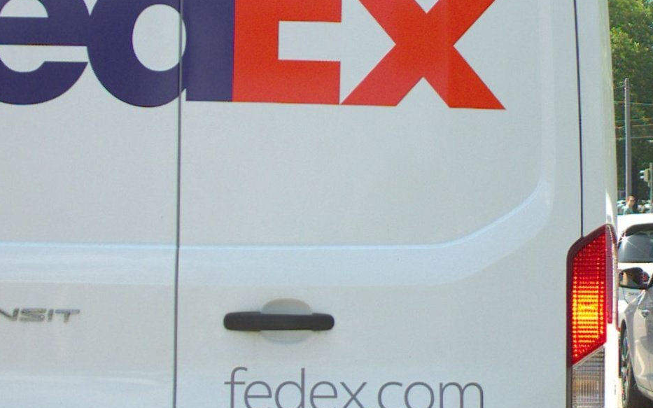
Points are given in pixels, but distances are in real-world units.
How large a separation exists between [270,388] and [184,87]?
676 mm

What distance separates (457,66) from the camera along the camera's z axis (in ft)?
17.2

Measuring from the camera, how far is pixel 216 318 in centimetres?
513

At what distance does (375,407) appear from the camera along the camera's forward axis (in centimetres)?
515

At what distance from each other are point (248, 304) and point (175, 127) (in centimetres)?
42

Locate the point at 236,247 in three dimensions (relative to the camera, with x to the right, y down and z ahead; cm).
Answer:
(-19, 9, 517)

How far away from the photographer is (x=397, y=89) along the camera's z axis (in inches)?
205

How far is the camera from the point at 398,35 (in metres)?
5.17

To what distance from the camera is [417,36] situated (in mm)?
5188

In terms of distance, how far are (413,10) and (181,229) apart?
69 centimetres

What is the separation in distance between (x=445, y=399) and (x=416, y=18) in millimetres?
825

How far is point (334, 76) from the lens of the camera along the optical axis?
524 cm

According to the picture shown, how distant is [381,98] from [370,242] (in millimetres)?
310

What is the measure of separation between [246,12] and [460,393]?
943mm

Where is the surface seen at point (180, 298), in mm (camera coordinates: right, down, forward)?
(-314, 202, 5156)

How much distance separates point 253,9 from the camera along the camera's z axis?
5.22 m

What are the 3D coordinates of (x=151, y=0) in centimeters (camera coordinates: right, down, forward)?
(-38, -44, 522)

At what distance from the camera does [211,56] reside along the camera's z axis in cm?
519
